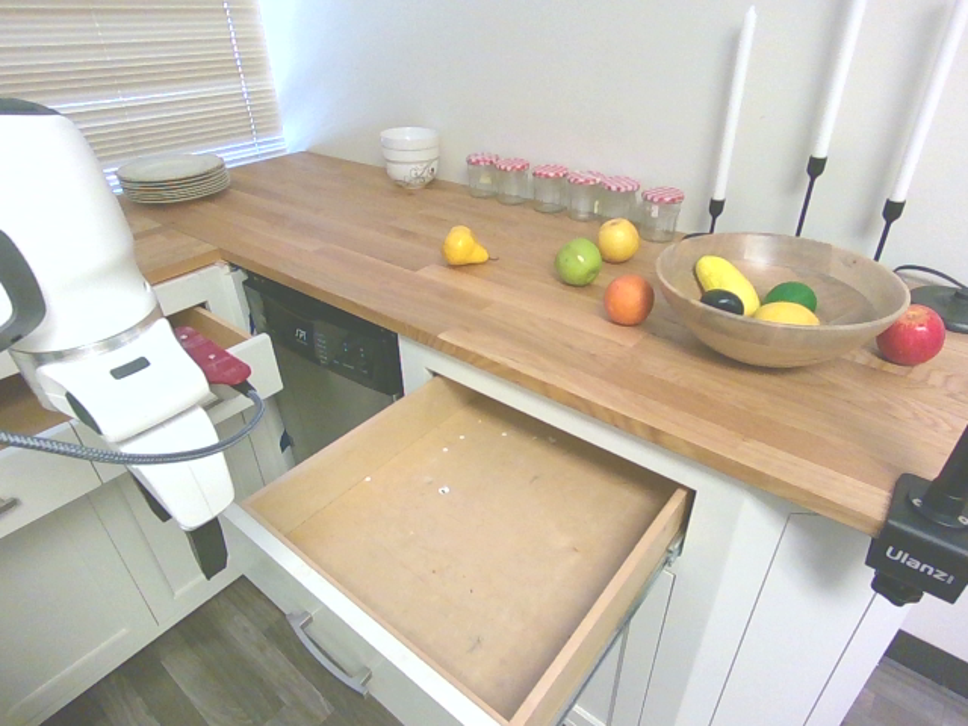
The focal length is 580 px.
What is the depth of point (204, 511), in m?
0.384
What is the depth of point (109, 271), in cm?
35.0
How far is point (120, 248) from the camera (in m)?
0.355
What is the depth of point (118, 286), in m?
0.360
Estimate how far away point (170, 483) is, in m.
0.362
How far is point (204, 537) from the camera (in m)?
0.445
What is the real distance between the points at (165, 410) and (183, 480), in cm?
4.7
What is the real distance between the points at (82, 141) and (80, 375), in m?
0.137
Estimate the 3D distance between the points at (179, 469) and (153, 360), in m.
0.071
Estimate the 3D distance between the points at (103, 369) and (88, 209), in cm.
9.5
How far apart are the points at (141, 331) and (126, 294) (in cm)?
2.5
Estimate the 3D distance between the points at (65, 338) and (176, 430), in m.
0.082
